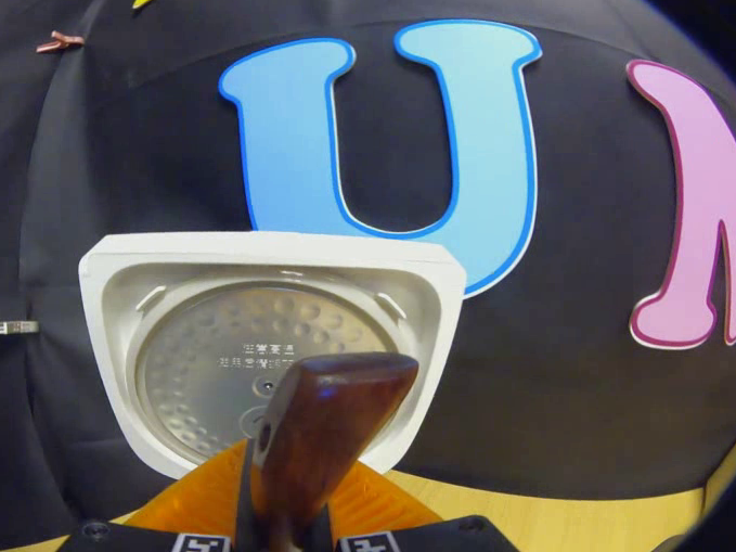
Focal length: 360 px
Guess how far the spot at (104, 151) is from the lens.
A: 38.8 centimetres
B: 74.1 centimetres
A

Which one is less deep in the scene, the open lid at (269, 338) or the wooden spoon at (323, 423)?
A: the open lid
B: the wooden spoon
B

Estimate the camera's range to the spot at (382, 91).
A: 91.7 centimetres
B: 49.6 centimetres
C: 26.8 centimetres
C

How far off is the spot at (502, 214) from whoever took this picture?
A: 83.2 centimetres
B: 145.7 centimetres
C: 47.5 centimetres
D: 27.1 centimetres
D

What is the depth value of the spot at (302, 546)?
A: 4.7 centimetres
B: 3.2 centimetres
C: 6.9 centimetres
C

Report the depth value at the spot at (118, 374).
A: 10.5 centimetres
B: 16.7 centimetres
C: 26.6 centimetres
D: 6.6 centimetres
B

